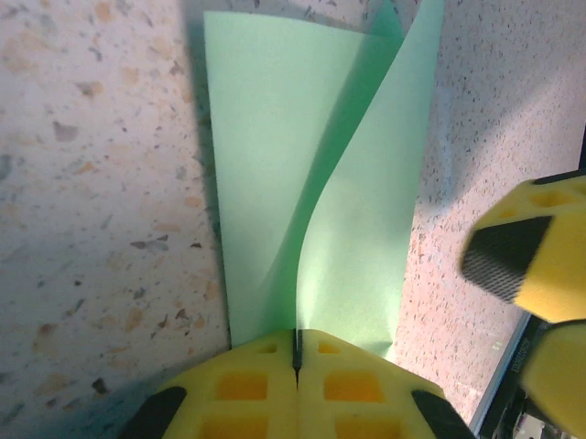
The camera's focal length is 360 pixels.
<question>please estimate depth for the point at (405, 57)</question>
<answer>10.3 centimeters</answer>
<question>please estimate depth for the point at (542, 344)</question>
<answer>6.5 centimeters</answer>
<question>please estimate depth for the point at (371, 121)</question>
<answer>10.0 centimeters</answer>
